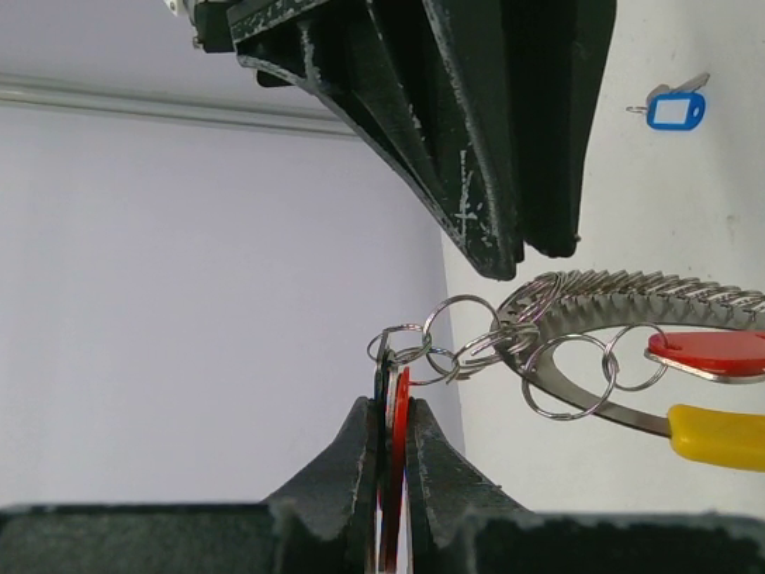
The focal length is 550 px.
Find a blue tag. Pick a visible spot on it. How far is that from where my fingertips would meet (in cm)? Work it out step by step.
Where the fingertips would meet: pixel (398, 410), depth ~ 14.9 cm
Blue tag: pixel (674, 111), depth ~ 35.5 cm
Ahead = object depth - fingertip depth = 35.5 - 14.9 = 20.6 cm
Right of the fingertips ~ 17.9 cm
Down from the fingertips ~ -16.8 cm
Distance = sqrt(ahead**2 + right**2 + down**2) = sqrt(20.6**2 + 17.9**2 + (-16.8)**2) = 32.0 cm
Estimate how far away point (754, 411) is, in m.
0.301
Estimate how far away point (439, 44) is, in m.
0.119
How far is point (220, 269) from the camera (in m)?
0.754
